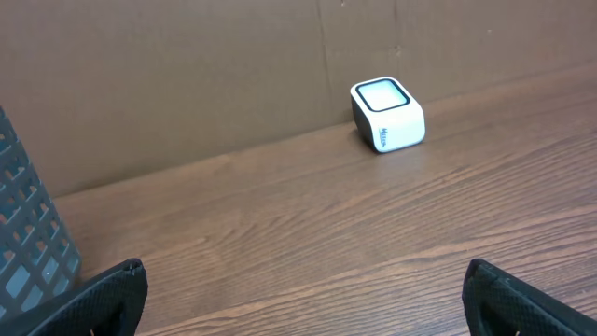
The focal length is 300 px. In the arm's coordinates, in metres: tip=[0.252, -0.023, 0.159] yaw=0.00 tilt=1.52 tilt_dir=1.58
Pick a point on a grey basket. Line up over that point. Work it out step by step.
Grey basket: at (40, 258)
Spot straight below the gripper: below the image
Error right in the image ≈ -0.262 m
Error up in the image ≈ 0.136 m
Image right, in the arm's axes = (cos(yaw), sin(yaw)) = (cos(0.00), sin(0.00)) = (1.000, 0.000)
Image up, in the arm's axes = (-sin(yaw), cos(yaw)) = (0.000, 1.000)
Move = error right × image right + error up × image up = -0.262 × (1.000, 0.000) + 0.136 × (0.000, 1.000) = (-0.262, 0.136) m
New position = tip + move = (0.252, -0.023) + (-0.262, 0.136) = (-0.010, 0.113) m
Distance to move = √((-0.262)² + 0.136²) = 0.295 m
Lined up to begin with (within 0.02 m)? 0.295 ≥ 0.02, so no
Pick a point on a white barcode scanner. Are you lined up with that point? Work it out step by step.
White barcode scanner: at (386, 108)
Spot straight below the gripper: below the image
Error right in the image ≈ 0.123 m
Error up in the image ≈ 0.411 m
Image right, in the arm's axes = (cos(yaw), sin(yaw)) = (cos(0.00), sin(0.00)) = (1.000, 0.000)
Image up, in the arm's axes = (-sin(yaw), cos(yaw)) = (0.000, 1.000)
Move = error right × image right + error up × image up = 0.123 × (1.000, 0.000) + 0.411 × (0.000, 1.000) = (0.123, 0.411) m
New position = tip + move = (0.252, -0.023) + (0.123, 0.411) = (0.375, 0.388) m
Distance to move = √(0.123² + 0.411²) = 0.429 m
Lined up (within 0.02 m)? 0.429 ≥ 0.02, so no
